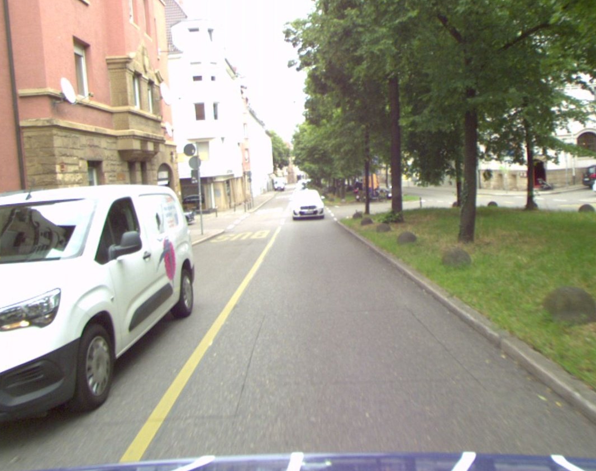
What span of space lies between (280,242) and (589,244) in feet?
34.1

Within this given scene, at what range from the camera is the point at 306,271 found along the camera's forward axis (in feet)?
36.9

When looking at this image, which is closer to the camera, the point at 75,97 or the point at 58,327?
the point at 58,327

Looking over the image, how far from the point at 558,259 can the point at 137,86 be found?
53.2 ft

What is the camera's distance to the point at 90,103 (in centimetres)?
1622

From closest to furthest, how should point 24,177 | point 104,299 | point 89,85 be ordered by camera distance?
1. point 104,299
2. point 24,177
3. point 89,85

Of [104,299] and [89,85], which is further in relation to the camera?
[89,85]

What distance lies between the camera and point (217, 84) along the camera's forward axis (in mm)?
40617

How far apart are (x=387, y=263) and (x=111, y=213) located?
735cm

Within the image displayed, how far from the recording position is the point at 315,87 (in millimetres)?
20545

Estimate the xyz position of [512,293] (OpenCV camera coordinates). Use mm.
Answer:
(2870, 754, 6880)

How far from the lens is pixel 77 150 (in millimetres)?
14575

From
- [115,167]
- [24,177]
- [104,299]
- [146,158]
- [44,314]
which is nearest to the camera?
[44,314]

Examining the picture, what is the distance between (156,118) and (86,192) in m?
6.62

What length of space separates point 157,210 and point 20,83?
9.25 meters

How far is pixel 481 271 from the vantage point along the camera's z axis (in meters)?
8.35

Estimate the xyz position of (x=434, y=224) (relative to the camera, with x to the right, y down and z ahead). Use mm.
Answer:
(4381, -386, 16360)

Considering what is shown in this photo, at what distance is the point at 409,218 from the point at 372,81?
19.0 feet

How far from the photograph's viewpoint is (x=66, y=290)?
3.87 metres

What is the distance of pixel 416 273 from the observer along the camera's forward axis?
9298mm

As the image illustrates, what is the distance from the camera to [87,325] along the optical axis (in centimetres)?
396

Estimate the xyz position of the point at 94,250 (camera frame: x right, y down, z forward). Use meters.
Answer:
(-1.75, 0.12, 4.39)

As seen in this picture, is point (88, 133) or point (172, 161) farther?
point (172, 161)
